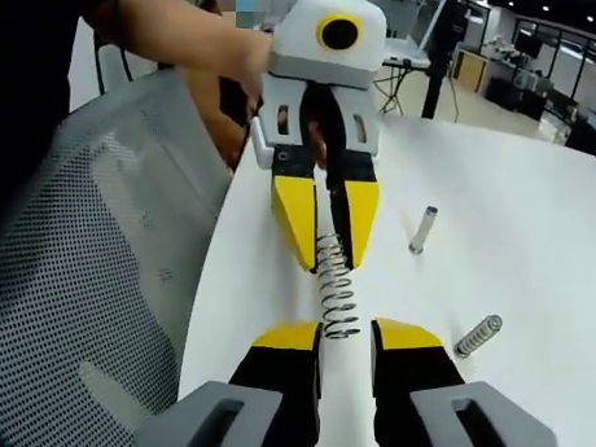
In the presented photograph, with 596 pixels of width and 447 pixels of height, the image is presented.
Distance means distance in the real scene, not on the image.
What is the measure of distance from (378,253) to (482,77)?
5238 millimetres

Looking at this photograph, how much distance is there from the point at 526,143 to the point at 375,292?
693 mm

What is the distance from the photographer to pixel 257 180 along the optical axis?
36.3 centimetres

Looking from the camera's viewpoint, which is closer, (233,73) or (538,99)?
(233,73)

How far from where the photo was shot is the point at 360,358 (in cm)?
19.3

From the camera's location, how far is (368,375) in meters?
0.182

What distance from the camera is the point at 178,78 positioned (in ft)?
0.911

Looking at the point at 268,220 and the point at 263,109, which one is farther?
the point at 268,220

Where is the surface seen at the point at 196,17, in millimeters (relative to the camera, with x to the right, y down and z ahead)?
(-118, -211, 215)

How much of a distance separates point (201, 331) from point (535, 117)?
5.713 m

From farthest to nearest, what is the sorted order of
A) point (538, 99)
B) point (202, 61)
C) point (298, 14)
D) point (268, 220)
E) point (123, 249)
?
point (538, 99) > point (268, 220) > point (202, 61) > point (123, 249) > point (298, 14)

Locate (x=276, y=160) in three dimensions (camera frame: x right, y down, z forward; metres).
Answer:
(-0.012, -0.034, 0.147)

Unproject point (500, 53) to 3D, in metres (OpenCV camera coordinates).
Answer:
(3.650, -3.126, 3.292)

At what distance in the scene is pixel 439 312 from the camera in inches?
8.56

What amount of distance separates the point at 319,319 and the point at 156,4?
367 mm

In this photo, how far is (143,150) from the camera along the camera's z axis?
23.8 cm

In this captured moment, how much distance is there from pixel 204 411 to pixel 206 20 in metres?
0.312

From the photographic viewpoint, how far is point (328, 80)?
171mm

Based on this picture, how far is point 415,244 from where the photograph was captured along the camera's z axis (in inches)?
10.55

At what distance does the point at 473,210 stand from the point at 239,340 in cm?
33.4

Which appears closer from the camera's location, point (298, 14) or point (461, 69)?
point (298, 14)

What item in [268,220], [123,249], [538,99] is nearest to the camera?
[123,249]

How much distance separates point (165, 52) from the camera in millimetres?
232
